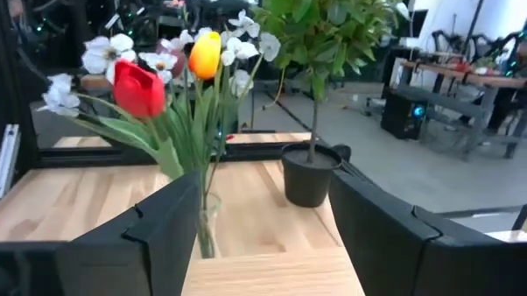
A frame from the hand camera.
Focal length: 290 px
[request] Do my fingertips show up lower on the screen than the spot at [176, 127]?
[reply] Yes.
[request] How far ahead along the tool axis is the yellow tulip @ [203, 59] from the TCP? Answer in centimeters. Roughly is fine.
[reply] Around 18 centimeters.
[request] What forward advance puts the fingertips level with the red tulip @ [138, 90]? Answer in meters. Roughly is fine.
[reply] Around 0.12 meters.
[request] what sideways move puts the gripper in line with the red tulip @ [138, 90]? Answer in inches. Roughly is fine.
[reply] 4 inches left.
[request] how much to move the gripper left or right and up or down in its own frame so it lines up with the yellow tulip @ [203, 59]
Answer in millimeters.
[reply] 51 millimeters left and 29 millimeters up.
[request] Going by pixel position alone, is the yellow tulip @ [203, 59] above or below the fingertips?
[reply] Above.
